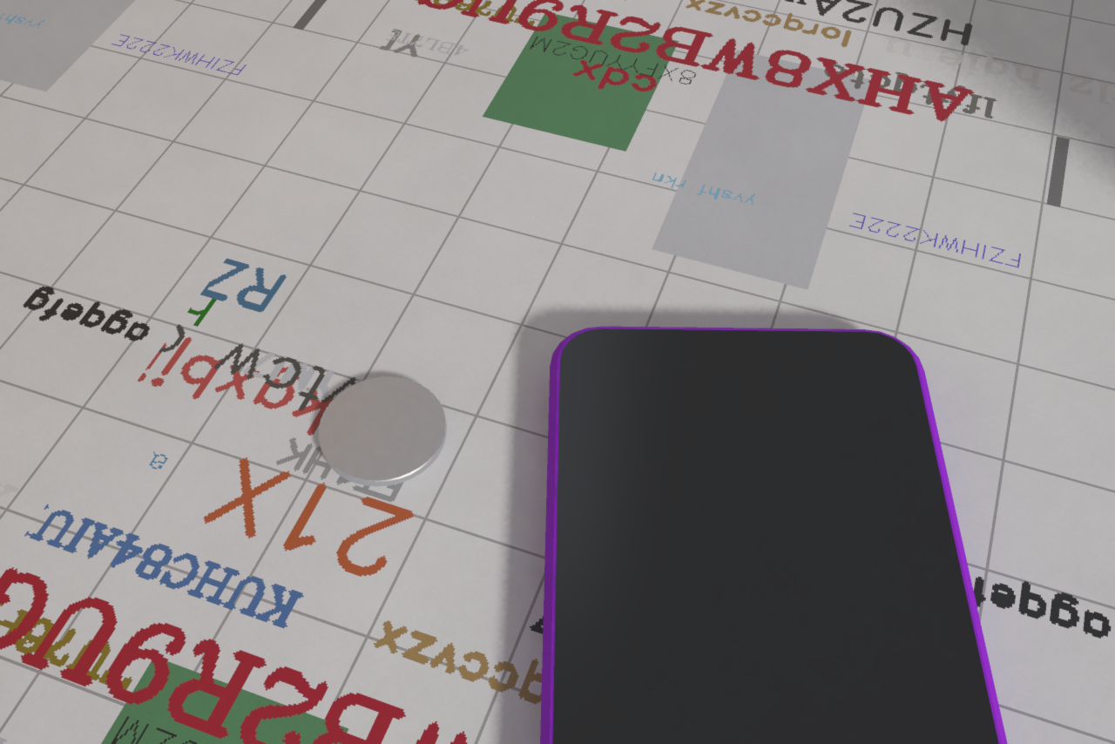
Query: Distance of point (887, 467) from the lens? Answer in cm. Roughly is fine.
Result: 21 centimeters
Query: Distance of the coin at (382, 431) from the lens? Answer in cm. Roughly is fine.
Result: 22 centimeters
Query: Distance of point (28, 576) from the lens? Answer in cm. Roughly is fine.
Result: 20 centimeters
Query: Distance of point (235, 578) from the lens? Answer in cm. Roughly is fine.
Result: 20 centimeters
